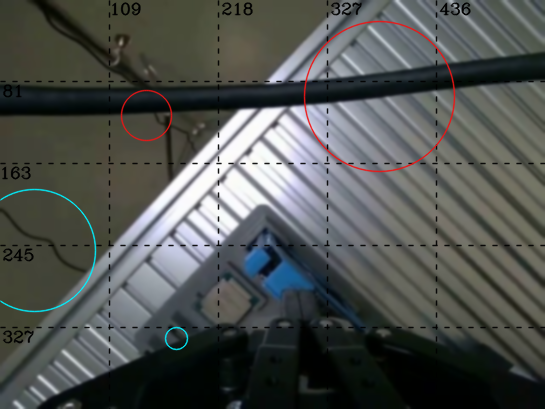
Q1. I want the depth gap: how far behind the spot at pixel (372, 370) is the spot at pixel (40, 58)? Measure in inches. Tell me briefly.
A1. The spot at pixel (40, 58) is 44 inches farther back.

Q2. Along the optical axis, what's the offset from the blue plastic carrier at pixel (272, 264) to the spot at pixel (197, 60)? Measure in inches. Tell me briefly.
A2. Estimated 39 inches.

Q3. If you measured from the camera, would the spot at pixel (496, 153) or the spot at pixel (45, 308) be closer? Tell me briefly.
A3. The spot at pixel (496, 153), I think.

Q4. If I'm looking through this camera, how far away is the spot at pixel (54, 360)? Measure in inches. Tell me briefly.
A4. The spot at pixel (54, 360) sits about 15 inches away.

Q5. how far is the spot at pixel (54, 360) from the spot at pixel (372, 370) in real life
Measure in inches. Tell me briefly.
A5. Roughly 16 inches.

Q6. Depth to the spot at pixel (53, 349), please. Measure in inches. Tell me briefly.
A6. Estimated at 14 inches.

